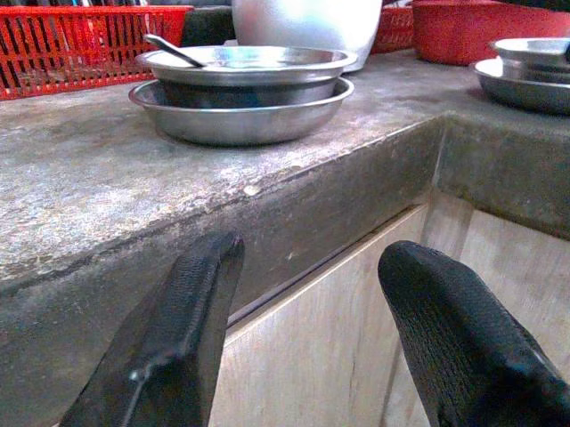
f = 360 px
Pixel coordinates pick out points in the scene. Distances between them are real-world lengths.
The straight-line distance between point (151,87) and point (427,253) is 0.260 m.
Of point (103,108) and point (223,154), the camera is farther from point (103,108).
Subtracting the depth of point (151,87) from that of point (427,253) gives -0.191 m.
